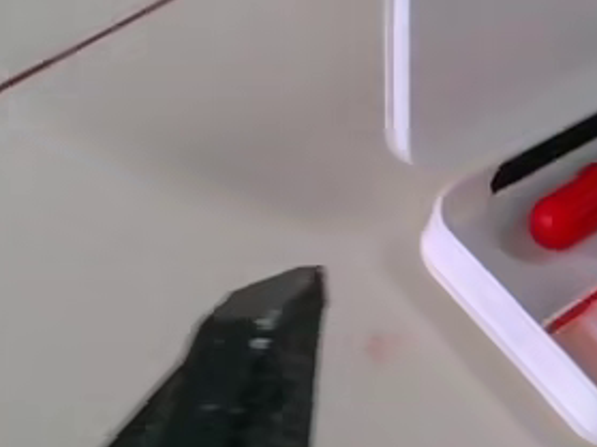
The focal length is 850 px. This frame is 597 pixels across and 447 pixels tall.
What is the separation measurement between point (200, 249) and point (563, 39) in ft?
0.394

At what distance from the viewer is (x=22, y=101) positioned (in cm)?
26.2

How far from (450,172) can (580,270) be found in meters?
0.048

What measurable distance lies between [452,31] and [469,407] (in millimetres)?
95

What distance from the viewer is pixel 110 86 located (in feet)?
0.881

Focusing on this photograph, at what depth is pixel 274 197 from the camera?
0.811 ft

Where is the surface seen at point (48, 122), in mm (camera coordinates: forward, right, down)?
(257, -71, -29)

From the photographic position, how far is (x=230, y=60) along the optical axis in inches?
11.04

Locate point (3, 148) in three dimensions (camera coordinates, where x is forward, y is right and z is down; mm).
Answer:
(250, -81, -21)

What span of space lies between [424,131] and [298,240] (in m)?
0.047

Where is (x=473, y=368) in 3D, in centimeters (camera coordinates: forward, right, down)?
(21.9, 4.6, 3.8)

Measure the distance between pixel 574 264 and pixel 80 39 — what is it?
0.553 feet

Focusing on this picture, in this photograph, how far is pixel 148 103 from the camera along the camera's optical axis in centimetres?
26.5

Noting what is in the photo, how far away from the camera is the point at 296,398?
0.082m

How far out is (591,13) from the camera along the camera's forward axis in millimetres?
244

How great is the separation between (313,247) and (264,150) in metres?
0.038

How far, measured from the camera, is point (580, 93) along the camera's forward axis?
0.849ft

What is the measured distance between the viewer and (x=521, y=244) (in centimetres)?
24.2
